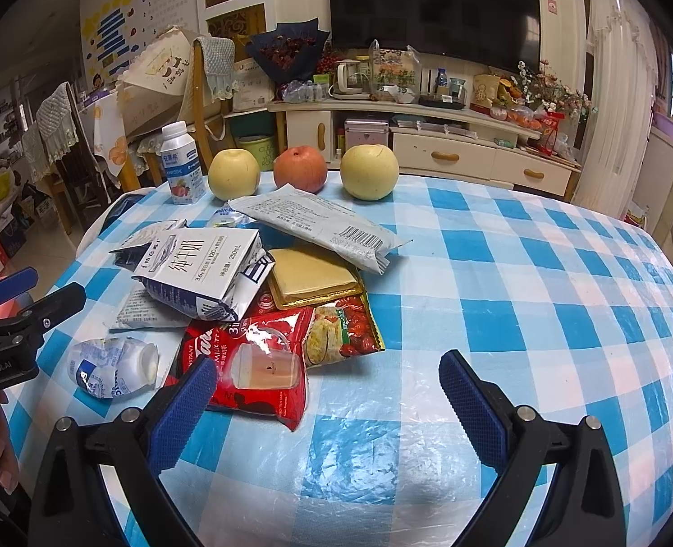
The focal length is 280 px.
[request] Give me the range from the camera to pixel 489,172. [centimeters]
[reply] About 122.1 centimeters
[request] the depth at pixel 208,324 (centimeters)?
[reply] About 16.9 centimeters
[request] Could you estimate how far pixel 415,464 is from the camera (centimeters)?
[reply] About 13.5 centimeters
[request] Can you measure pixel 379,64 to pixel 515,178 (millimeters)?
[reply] About 915 millimeters
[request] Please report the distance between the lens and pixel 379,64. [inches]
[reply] About 41.6 inches
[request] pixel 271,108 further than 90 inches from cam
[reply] No
